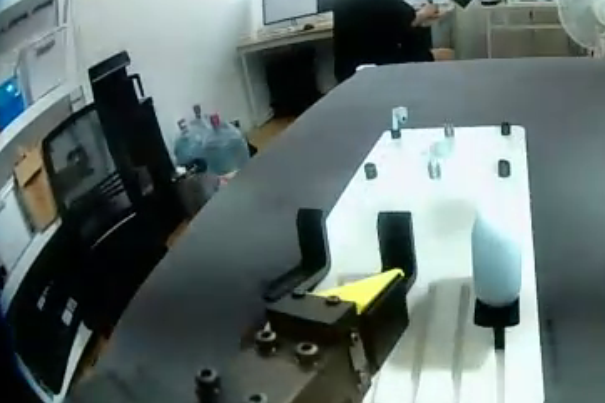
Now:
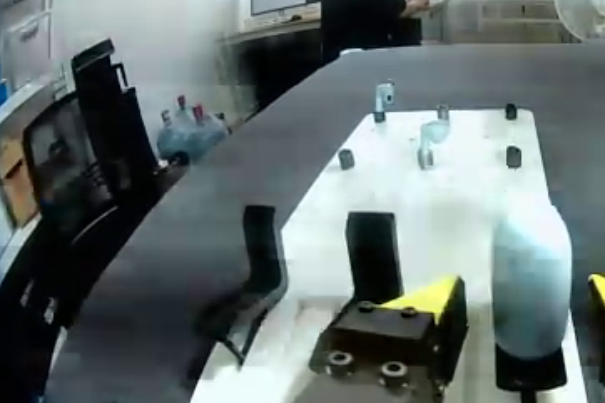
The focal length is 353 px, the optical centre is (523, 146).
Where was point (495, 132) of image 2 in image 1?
[491, 147]
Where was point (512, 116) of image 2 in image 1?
[506, 132]
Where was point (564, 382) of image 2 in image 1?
[518, 323]
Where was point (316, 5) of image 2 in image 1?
[328, 14]
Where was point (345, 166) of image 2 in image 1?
[369, 176]
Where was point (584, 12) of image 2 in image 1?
[586, 21]
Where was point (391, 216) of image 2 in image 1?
[409, 215]
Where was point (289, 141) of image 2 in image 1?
[318, 154]
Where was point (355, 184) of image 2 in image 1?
[378, 191]
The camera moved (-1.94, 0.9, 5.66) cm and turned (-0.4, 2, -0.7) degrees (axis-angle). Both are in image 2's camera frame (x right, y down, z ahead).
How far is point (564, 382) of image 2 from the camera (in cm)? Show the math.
Match in image 1: (518, 323)
Lens distortion: too large to triangulate
Depth ≈ 8.4 cm
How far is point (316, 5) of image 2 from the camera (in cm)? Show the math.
Match in image 1: (328, 14)
Lens distortion: too large to triangulate
Depth ≈ 212.0 cm
